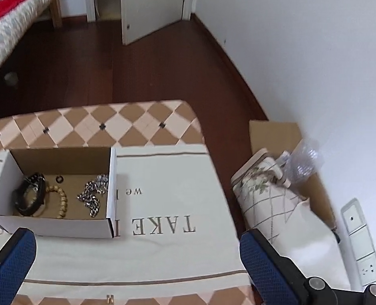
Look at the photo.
From where the picture was taken, the open cardboard box seen at <53, 208> is about 0.341 m away.
The distance from the camera to the white printed cloth seen at <171, 248> comes out to 0.341 m.
The spot at <140, 137> is at a depth of 0.466 m.
Measured point to point, the open cardboard box seen at <53, 208> and the white printed cloth seen at <171, 248> are 0.196 m apart.
Measured point to point, the spot at <224, 43> and the spot at <97, 103> are 0.945 m apart.
